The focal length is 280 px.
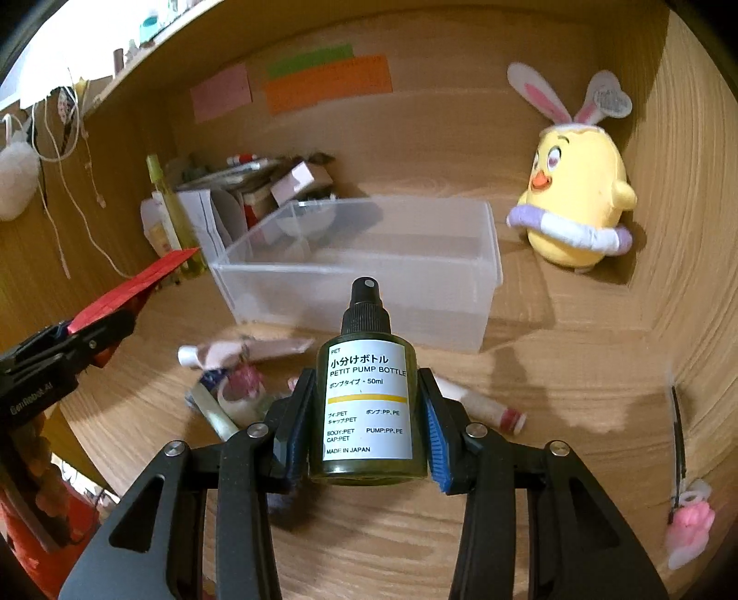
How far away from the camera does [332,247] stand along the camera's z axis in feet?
1.272

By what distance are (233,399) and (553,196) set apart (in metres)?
0.355

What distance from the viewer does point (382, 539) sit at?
12.1 centimetres

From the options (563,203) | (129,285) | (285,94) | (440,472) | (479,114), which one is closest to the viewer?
(440,472)

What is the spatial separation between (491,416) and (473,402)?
0.053 ft

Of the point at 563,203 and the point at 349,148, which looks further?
the point at 349,148

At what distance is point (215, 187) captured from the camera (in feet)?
1.098

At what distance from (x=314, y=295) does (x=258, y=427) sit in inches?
6.50

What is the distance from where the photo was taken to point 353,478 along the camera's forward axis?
3.02 inches

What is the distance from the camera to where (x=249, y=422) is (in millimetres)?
184

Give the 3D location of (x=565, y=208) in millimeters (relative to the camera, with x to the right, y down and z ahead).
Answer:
(206, -100, 226)

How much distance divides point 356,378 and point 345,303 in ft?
0.472

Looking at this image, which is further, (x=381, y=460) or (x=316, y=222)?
(x=316, y=222)

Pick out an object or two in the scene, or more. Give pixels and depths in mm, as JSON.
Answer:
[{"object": "white label", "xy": [367, 393], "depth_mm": 87}, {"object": "pale green stick", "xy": [217, 416], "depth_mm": 183}]

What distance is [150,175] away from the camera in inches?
12.14

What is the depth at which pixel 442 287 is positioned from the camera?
0.189 meters

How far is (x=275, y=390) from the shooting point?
0.221m

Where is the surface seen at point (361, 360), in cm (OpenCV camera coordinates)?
(-0.1, 1.8, 9.5)
